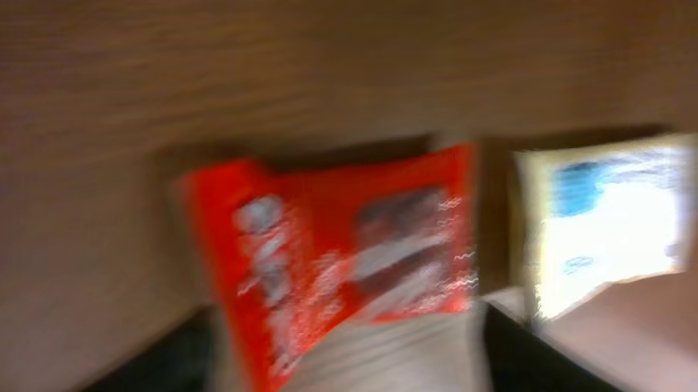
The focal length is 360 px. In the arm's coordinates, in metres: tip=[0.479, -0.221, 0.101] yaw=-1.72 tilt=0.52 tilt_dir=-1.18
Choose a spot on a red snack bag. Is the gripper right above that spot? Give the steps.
Red snack bag: at (338, 243)
Where the gripper would land: (277, 242)
Gap right in the picture ~ 0.032 m
Gap up in the picture ~ -0.006 m
Picture right, in the arm's axes = (cos(yaw), sin(yaw)) = (cos(-1.72), sin(-1.72)) = (-0.149, -0.989)
Picture up, in the arm's axes = (-sin(yaw), cos(yaw)) = (0.989, -0.149)
Move = gap right * picture right + gap up * picture up = 0.032 * (-0.149, -0.989) + (-0.006) * (0.989, -0.149) = (-0.011, -0.031) m
Goal = tip + move = (0.479, -0.221) + (-0.011, -0.031) = (0.468, -0.252) m
Length of the move = sqrt((-0.011)**2 + (-0.031)**2) = 0.033 m
Lined up (within 0.02 m)? 0.033 >= 0.02, so no
